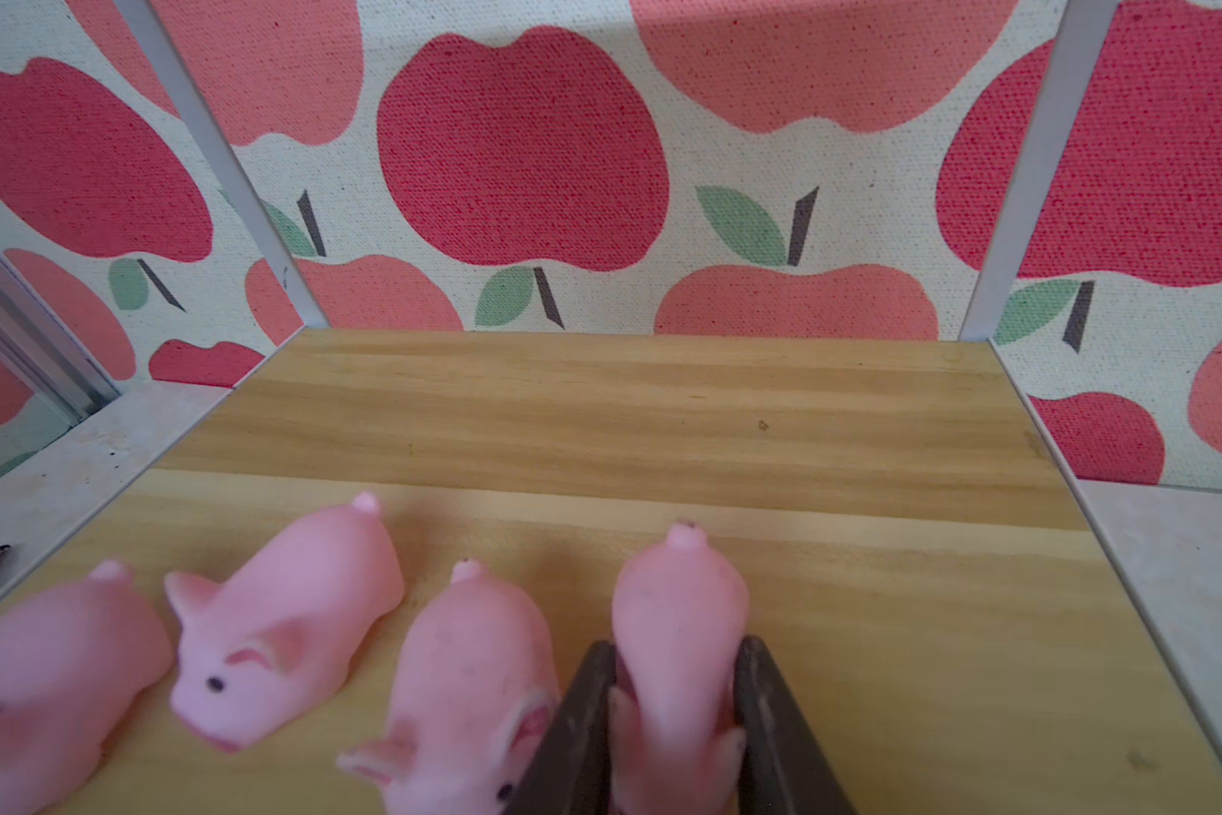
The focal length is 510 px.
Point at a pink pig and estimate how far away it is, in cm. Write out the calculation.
Location: (278, 625)
Opposite edges: (254, 555), (317, 704)
Span in pixels = sqrt((317 - 254)^2 + (704 - 555)^2) = 162 px
True span: about 3.2 cm
Depth = focal length * true span / span in pixels = 510 * 3.2 / 162 = 10.1 cm
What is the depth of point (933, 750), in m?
0.100
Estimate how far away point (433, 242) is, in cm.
35.5
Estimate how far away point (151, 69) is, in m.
0.320
